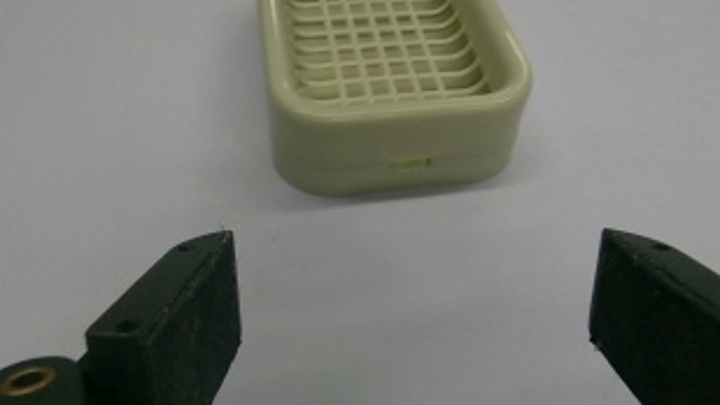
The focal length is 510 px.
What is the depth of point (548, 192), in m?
0.176
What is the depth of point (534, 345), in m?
0.144
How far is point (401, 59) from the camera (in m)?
0.186
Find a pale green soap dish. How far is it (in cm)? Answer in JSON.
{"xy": [399, 73], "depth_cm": 18.4}
